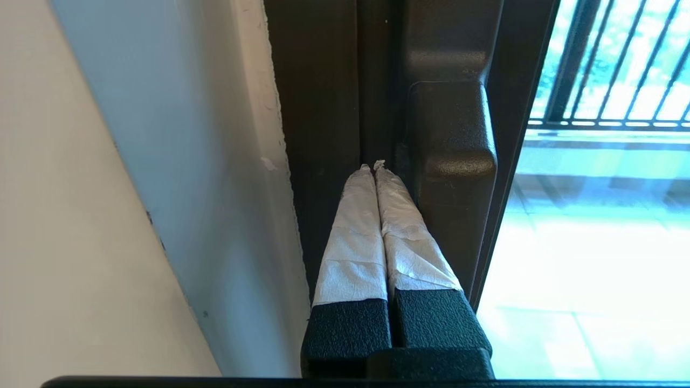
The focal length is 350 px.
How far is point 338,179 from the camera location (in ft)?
0.69

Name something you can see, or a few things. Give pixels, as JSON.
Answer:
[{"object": "handle", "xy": [452, 162]}]
